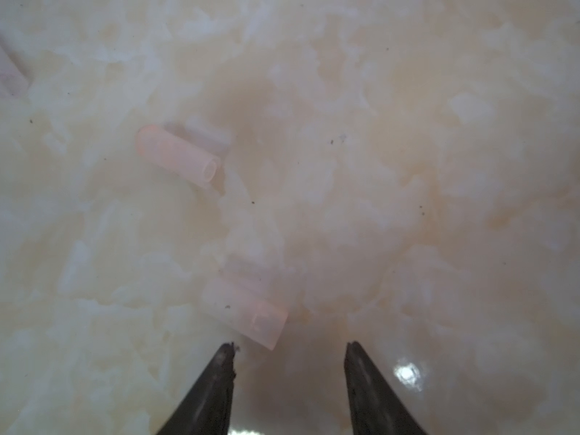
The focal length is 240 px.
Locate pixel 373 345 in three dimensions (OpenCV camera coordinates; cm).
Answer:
(3.6, 5.2, 10.6)

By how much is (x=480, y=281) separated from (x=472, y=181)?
43 mm

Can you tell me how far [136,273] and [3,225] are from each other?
0.245ft

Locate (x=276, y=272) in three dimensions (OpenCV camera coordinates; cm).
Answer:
(-0.6, 2.4, 11.2)

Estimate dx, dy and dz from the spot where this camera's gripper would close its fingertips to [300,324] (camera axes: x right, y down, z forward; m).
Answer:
(0.006, -0.006, 0.014)

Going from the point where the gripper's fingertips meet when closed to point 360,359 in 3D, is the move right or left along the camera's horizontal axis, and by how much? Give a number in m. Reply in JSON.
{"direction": "right", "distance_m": 0.025}

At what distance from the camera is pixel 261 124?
12.2cm

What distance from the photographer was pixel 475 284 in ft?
0.353

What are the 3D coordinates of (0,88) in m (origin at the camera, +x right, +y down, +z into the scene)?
(-0.158, -0.066, 0.132)

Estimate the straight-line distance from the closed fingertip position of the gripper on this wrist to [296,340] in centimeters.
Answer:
1.4

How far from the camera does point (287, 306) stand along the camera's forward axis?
0.110 metres

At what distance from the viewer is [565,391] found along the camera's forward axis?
100 millimetres

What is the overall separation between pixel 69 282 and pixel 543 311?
0.215m

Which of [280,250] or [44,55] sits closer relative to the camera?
[280,250]

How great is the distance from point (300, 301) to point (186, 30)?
0.145m

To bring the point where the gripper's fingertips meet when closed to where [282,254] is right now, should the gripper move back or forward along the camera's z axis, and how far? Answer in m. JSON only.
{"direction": "forward", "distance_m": 0.019}

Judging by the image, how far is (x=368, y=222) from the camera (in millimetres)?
113

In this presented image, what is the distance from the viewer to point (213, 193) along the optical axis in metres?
0.118

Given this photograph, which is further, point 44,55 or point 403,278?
point 44,55

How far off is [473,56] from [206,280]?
16.6cm

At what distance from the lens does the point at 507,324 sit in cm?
10.5

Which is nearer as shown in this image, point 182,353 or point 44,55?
point 182,353

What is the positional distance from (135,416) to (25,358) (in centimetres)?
5.9

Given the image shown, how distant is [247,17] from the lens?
0.429ft

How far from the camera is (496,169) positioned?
0.114m
